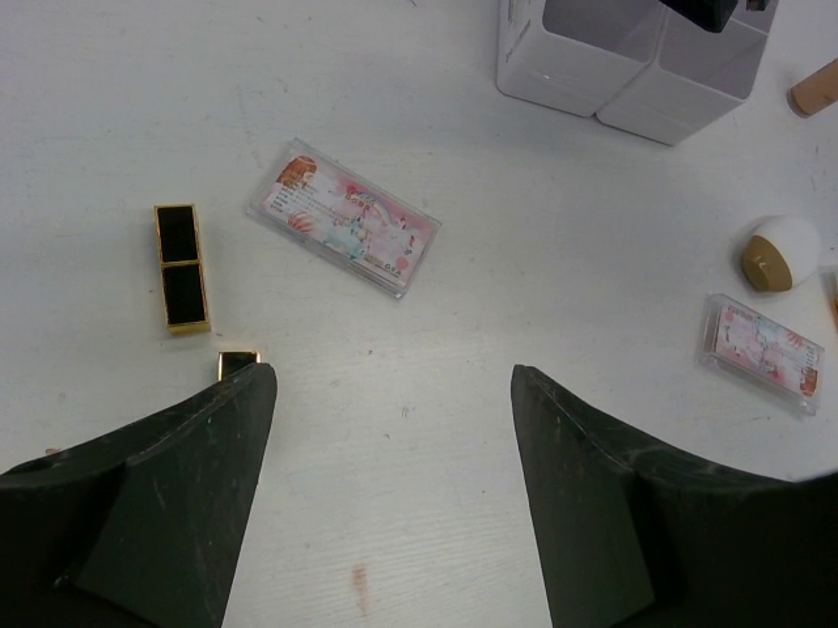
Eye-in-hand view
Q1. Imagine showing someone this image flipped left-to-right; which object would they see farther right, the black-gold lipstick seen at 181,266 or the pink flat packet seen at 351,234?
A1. The black-gold lipstick

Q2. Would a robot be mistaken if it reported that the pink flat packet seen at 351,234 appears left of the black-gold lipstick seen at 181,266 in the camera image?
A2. Yes

